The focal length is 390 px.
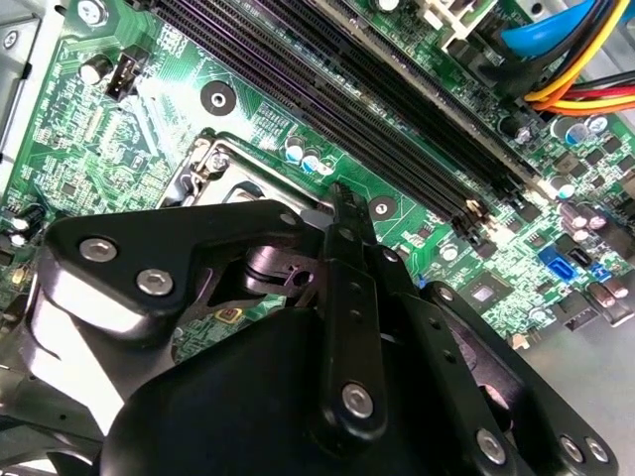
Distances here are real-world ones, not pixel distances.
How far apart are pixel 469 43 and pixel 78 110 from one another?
0.131m

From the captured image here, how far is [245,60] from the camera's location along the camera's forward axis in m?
0.124

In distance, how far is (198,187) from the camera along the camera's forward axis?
15.0 cm

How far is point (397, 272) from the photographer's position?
0.122 m

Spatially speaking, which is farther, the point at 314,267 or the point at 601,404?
the point at 601,404

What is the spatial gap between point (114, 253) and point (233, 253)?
32 mm

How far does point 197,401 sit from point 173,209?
0.048 m

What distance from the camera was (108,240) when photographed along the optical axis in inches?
2.96

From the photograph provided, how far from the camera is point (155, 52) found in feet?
0.410

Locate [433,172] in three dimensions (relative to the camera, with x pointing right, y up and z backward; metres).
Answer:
(0.044, 0.024, -0.148)

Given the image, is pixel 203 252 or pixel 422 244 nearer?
pixel 203 252

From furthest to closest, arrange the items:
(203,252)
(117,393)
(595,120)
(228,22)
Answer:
(595,120)
(228,22)
(203,252)
(117,393)

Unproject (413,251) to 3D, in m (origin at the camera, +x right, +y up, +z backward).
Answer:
(0.043, -0.007, -0.174)

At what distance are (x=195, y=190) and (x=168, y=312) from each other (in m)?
0.090

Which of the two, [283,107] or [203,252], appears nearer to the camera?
[203,252]

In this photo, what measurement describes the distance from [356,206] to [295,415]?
92 millimetres

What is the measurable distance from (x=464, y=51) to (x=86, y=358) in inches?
4.74

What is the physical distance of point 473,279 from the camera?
18.3 centimetres

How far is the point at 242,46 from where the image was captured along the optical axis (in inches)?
4.78

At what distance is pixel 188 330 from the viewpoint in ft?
0.655

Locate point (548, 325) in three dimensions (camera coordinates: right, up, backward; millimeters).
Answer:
(121, -47, -203)

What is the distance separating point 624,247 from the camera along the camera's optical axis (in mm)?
148

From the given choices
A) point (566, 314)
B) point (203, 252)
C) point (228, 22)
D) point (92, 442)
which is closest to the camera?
point (203, 252)
